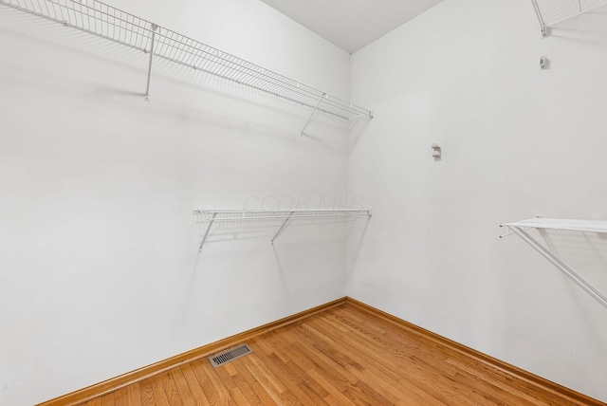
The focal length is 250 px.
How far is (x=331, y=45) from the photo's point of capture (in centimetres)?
266

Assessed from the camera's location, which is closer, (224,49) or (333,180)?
(224,49)

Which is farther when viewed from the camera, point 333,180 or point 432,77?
point 333,180

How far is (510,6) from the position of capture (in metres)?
1.69

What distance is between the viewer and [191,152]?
178 centimetres

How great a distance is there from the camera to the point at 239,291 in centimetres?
203

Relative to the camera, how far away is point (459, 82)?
1.95 meters

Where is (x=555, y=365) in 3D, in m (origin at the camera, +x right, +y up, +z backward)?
(1.51, -0.98, -1.53)

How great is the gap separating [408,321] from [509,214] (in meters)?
1.21

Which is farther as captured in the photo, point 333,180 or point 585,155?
point 333,180

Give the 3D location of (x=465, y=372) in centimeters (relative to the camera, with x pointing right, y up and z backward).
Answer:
(108, -114, -171)

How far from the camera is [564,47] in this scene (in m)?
1.49

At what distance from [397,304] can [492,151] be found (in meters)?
1.49

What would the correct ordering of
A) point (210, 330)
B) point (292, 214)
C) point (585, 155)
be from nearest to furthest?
point (585, 155) → point (210, 330) → point (292, 214)

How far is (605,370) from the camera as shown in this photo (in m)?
1.37

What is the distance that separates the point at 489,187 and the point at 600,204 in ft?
1.71

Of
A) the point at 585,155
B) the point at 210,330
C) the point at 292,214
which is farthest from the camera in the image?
the point at 292,214

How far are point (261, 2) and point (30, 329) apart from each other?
268cm

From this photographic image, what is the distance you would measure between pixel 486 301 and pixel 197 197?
218cm

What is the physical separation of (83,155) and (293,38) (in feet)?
6.32

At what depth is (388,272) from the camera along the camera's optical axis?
95.8 inches

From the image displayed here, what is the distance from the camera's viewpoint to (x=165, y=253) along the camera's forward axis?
5.52 ft

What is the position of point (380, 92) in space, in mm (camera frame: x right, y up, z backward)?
(763, 1090, -2510)
